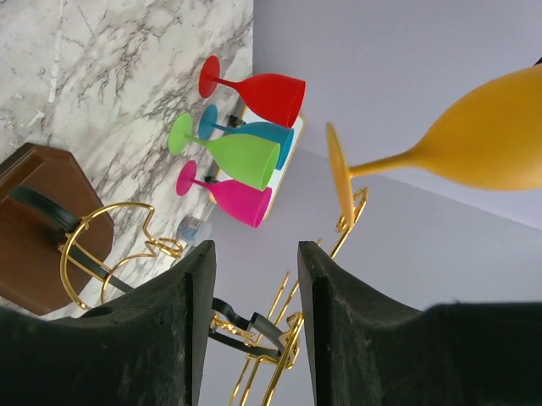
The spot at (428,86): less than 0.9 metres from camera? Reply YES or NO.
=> YES.
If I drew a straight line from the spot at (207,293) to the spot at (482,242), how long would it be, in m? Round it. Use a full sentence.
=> The 3D distance between the spot at (207,293) and the spot at (482,242) comes to 0.98 metres.
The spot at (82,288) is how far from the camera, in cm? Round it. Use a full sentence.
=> Along the camera's viewing axis, the spot at (82,288) is 43 centimetres out.
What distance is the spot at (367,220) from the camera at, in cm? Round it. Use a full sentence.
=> Along the camera's viewing axis, the spot at (367,220) is 91 centimetres out.
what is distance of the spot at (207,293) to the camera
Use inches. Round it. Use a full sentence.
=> From the lens, the spot at (207,293) is about 5 inches away.
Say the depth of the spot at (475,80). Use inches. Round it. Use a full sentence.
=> Seen from the camera, the spot at (475,80) lies at a depth of 26 inches.
